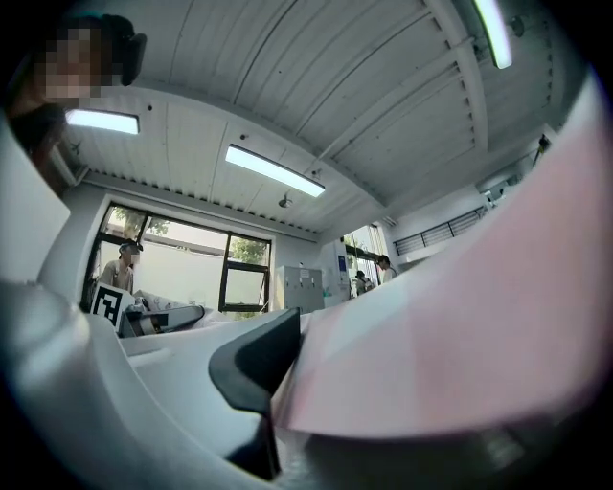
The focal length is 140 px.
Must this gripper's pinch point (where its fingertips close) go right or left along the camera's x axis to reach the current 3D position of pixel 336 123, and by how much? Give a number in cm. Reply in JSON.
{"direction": "right", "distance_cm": 32.9}

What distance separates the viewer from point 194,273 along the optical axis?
220.3cm

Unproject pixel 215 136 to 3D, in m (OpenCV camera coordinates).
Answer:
(-1.017, -1.161, 1.269)

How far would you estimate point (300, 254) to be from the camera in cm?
337.2

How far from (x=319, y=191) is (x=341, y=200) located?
2.921 feet

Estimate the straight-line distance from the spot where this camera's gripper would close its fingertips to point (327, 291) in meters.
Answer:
3.112

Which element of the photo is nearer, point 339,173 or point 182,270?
point 339,173

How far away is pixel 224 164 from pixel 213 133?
46.0 cm

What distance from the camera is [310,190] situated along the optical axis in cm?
175.3

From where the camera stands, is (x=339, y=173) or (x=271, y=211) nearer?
(x=339, y=173)

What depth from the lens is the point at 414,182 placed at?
2.017 m

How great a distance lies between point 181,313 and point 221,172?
85.37 inches

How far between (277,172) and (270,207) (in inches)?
48.94

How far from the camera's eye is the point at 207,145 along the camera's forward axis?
1.355 metres

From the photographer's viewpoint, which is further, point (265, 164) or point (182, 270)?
point (182, 270)

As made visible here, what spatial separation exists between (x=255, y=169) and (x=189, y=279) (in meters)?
2.228

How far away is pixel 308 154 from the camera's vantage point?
1441 mm

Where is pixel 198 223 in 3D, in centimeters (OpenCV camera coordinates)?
(-209.6, -31.2, 243.7)

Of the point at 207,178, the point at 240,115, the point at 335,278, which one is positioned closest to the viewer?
the point at 240,115

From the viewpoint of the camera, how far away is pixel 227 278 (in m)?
2.540

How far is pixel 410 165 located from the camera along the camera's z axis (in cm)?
171.4

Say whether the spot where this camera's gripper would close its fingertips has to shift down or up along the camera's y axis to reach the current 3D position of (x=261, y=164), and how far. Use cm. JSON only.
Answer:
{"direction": "up", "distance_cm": 81.2}

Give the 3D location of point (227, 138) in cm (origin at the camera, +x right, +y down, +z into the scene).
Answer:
(-89.1, -114.4, 132.1)

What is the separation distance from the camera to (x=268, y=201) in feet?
8.126

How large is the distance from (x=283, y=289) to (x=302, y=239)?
1.465m

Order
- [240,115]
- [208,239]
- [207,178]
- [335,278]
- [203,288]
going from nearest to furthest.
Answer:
[240,115] < [207,178] < [203,288] < [208,239] < [335,278]

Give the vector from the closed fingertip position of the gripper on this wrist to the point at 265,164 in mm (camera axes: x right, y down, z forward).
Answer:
(-403, -813, 1230)
